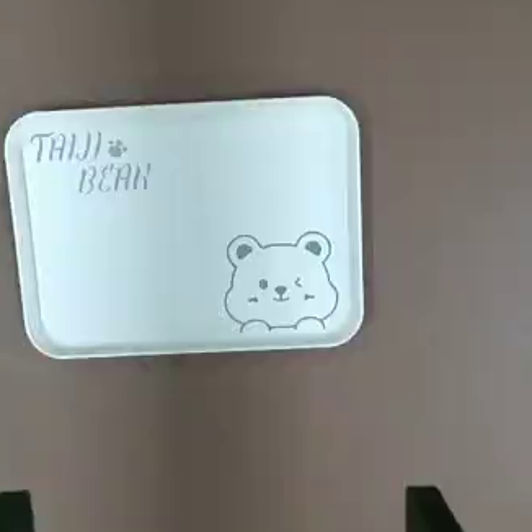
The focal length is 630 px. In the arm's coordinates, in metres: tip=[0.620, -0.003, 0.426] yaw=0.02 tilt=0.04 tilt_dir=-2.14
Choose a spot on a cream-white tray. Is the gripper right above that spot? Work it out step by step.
Cream-white tray: at (183, 226)
Spot straight below the gripper: (263, 261)
Gap right in the image ≈ -0.070 m
Gap up in the image ≈ 0.032 m
Image right, in the arm's axes = (cos(yaw), sin(yaw)) = (cos(0.02), sin(0.02)) = (1.000, 0.020)
Image up, in the arm's axes = (-sin(yaw), cos(yaw)) = (-0.020, 1.000)
Move = gap right · image right + gap up · image up = -0.070 · (1.000, 0.020) + 0.032 · (-0.020, 1.000) = (-0.071, 0.031) m
Goal = tip + move = (0.620, -0.003) + (-0.071, 0.031) = (0.549, 0.028) m
Length of the move = √((-0.071)² + 0.031²) = 0.077 m
Lined up (within 0.02 m)? 0.077 ≥ 0.02, so no
